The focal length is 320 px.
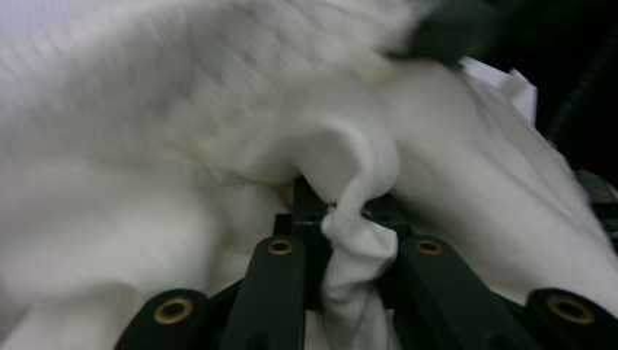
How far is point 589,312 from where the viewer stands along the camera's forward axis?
56 mm

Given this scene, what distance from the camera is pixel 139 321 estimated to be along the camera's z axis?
2.27 inches

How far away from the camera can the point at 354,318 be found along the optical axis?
0.080 metres

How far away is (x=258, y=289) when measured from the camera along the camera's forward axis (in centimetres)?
6.1

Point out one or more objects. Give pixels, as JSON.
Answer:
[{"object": "cloth", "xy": [350, 241]}]

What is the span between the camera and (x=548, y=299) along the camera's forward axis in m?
0.060

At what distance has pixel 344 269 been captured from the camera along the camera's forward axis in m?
0.078

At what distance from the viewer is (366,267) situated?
7.6 centimetres

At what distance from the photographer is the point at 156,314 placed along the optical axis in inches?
2.33
